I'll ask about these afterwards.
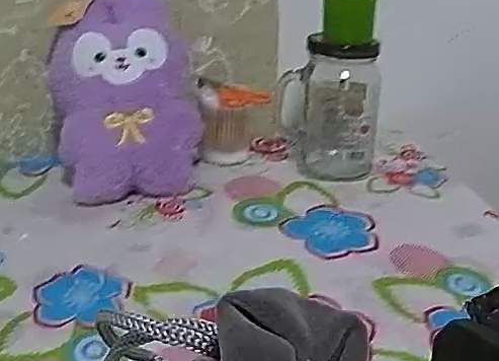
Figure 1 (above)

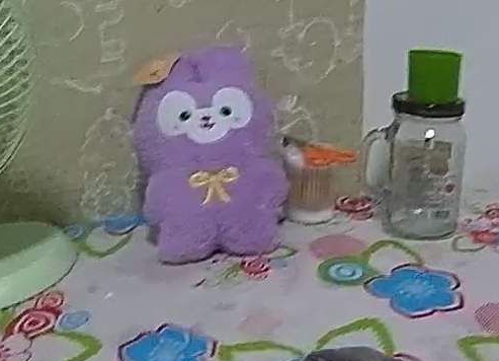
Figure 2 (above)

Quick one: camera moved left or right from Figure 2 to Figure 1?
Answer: right
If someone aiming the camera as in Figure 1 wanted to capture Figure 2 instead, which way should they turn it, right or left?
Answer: left
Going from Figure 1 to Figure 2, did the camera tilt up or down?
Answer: up
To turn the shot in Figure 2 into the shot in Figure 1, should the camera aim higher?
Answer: no
